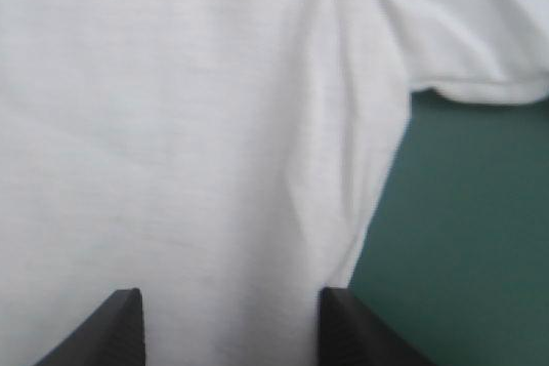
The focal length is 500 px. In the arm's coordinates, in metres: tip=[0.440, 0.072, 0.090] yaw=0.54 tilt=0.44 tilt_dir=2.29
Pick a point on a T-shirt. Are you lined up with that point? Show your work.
T-shirt: pixel (153, 125)
Where the gripper would land: (229, 321)
Offset right in the picture ≈ -0.021 m
Offset up in the picture ≈ 0.050 m
Picture right, in the arm's axes = (cos(yaw), sin(yaw)) = (cos(0.54), sin(0.54)) = (0.858, 0.514)
Picture up, in the arm's axes = (-sin(yaw), cos(yaw)) = (-0.514, 0.858)
Move = offset right × picture right + offset up × picture up = -0.021 × (0.858, 0.514) + 0.050 × (-0.514, 0.858) = (-0.044, 0.032) m
Target = tip + move = (0.440, 0.072) + (-0.044, 0.032) = (0.396, 0.104) m
Distance to move = √((-0.044)² + 0.032²) = 0.054 m
Lined up (within 0.02 m)? 0.054 ≥ 0.02, so no
